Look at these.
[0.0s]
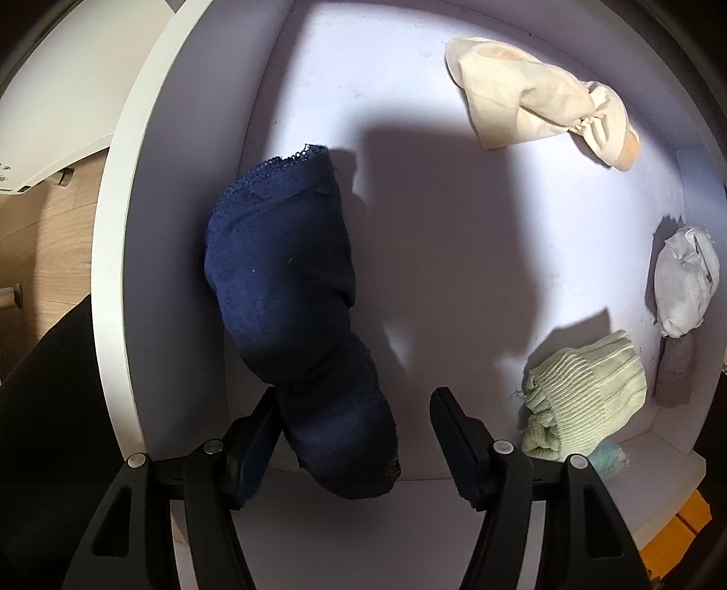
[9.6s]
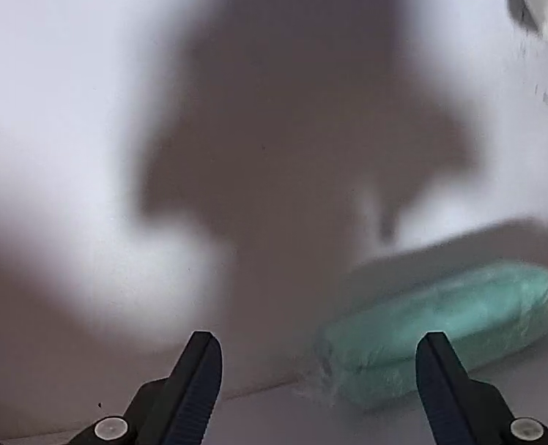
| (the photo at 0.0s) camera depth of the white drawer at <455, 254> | 12.5 cm |
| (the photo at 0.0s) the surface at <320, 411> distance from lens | 9.0 cm |
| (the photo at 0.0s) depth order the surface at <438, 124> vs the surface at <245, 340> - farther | the surface at <438, 124> |
